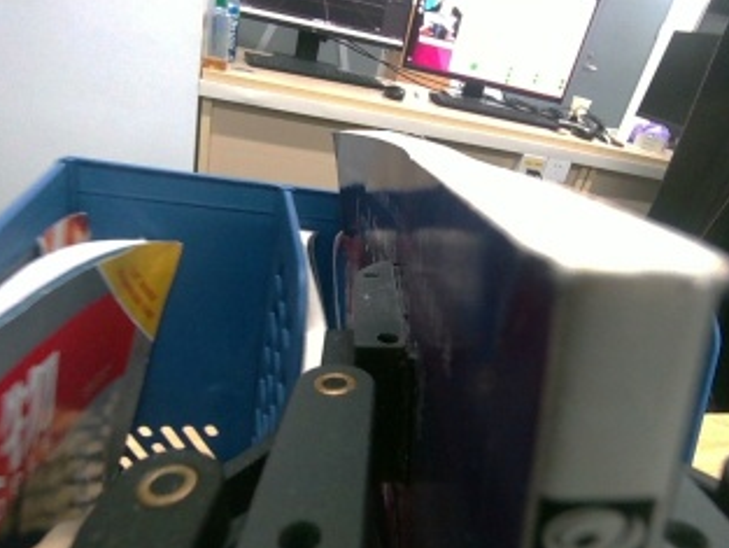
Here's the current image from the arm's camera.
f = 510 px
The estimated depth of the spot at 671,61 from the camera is 203.2 cm.
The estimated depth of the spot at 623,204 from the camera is 169.0 cm.
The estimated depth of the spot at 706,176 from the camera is 135.9 cm.
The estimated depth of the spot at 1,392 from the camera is 12.7 cm.
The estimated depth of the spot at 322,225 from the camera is 22.3 cm.
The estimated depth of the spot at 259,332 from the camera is 24.3 cm.
